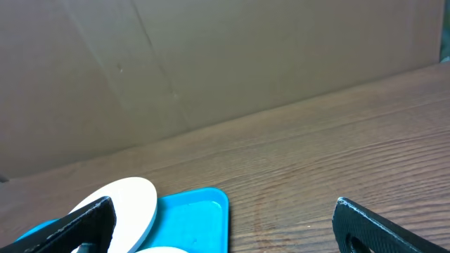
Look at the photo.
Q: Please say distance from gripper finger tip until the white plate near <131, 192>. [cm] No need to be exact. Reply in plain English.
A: approx 38 cm
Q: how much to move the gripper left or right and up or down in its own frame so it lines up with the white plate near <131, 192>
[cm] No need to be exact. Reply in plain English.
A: Go 17 cm left and 22 cm down.
